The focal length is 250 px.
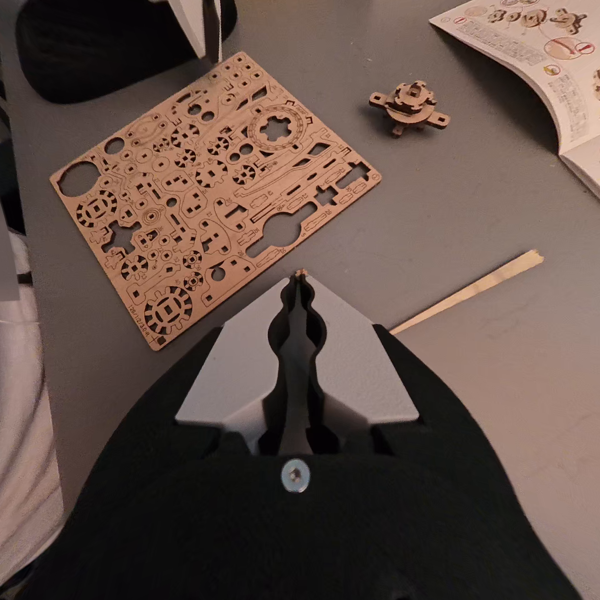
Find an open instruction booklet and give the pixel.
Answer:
[532,65]

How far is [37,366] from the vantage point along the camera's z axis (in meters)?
0.16

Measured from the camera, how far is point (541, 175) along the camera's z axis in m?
0.16

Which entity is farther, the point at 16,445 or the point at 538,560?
the point at 16,445

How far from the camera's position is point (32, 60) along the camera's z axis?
7.91 inches

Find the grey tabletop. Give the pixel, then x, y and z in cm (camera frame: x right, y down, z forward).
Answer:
(422, 211), at (7.8, -5.7, 16.1)

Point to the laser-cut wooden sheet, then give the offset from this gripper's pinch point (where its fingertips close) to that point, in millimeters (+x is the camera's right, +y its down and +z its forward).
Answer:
[214, 198], offset (-57, -57, 20)

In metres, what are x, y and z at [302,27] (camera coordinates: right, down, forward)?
(0.002, -0.227, 0.210)

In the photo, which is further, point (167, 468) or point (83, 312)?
point (83, 312)

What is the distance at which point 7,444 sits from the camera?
14.7 centimetres

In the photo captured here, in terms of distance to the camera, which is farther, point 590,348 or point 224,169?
point 224,169

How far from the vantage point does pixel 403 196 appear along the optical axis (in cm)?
16.4

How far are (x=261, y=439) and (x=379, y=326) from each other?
0.299ft

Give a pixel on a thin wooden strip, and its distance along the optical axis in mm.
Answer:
(467,290), 145 mm

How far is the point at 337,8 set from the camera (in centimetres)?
21.2

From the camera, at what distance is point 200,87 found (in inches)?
7.88

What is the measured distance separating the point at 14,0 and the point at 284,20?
11.11 inches

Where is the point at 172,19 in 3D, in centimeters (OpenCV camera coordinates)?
(-10.1, -22.2, 20.0)

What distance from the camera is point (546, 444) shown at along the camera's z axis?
12.4 centimetres

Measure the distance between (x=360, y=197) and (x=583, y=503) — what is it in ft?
0.63

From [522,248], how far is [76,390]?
278 millimetres
